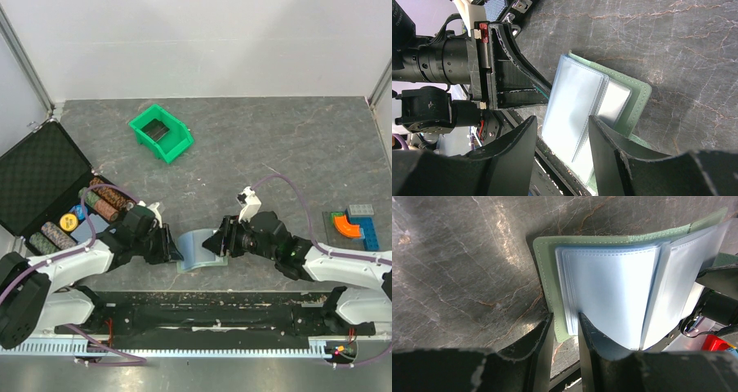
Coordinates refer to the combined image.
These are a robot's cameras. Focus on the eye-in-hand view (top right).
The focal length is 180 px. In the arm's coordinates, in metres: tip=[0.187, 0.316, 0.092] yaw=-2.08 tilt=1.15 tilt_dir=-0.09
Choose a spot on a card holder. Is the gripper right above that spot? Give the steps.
Card holder: at (575, 102)
Going straight down, the gripper lands at: (576, 118)
Gap right in the image ≈ 0.001 m
Gap up in the image ≈ 0.015 m
Image right, in the arm's axes = (cos(yaw), sin(yaw)) = (cos(-2.08), sin(-2.08)) = (-0.487, -0.873)
Image up, in the arm's axes = (-sin(yaw), cos(yaw)) = (0.873, -0.487)
Move = gap right · image right + gap up · image up = 0.001 · (-0.487, -0.873) + 0.015 · (0.873, -0.487) = (0.013, -0.008) m
New position = tip + move = (0.187, 0.316) + (0.013, -0.008) = (0.200, 0.308) m
Length of the move = √(0.013² + (-0.008)²) = 0.015 m
Lined up (within 0.02 m)? 0.015 < 0.02, so yes
